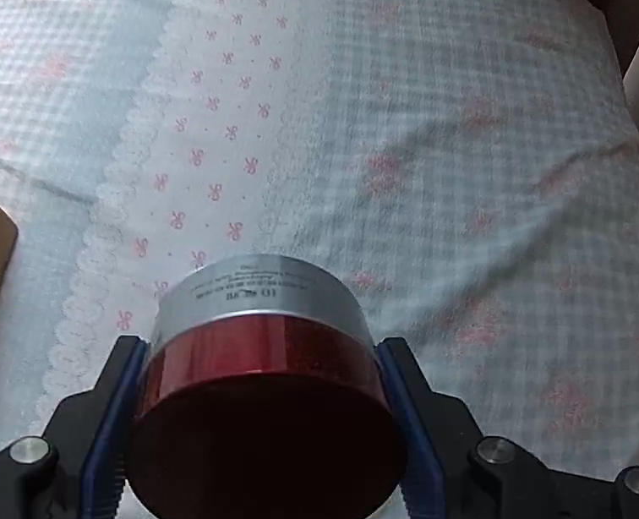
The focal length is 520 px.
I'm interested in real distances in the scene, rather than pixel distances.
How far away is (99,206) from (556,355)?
1.278 feet

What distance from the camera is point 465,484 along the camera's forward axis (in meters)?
0.07

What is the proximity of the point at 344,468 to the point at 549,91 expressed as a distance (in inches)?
19.72

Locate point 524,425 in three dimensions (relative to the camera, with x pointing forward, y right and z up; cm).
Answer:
(34.5, 15.1, -12.2)

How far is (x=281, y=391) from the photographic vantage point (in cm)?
8.3

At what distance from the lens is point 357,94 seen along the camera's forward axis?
0.46 m

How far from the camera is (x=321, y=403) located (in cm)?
8.5

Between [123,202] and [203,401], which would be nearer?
[203,401]

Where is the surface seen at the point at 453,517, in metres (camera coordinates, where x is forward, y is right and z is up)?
(0.069, 0.021, -0.039)

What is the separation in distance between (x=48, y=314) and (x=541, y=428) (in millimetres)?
389

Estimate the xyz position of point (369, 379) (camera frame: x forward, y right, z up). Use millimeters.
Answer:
(90, 9, -21)

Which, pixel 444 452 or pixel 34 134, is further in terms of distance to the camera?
pixel 34 134

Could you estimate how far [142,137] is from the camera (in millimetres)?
438

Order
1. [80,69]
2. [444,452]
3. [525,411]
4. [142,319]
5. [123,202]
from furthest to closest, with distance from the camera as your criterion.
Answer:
[80,69] > [123,202] > [142,319] > [525,411] > [444,452]

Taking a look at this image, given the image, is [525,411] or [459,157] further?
[459,157]

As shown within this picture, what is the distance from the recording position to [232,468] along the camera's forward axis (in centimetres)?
8.7

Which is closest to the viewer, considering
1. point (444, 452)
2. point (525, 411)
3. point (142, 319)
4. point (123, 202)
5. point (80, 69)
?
point (444, 452)

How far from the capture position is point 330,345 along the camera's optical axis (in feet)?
0.30

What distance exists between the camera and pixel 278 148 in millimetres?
438

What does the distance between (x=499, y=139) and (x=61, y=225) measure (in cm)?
39.8

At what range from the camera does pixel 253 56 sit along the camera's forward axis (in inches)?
18.93

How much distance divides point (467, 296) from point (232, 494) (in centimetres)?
31.8

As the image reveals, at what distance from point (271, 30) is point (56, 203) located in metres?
0.28
